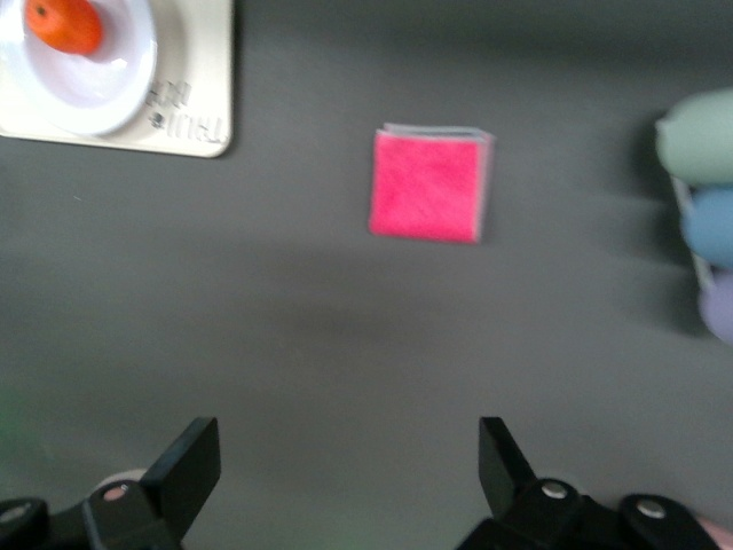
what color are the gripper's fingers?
black
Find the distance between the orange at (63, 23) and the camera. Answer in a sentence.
From the viewpoint of this photo, the orange at (63, 23) is 500mm away.
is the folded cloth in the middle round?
no, it's folded into a square
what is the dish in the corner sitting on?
the white dish is sitting on a cream tray with writing on it.
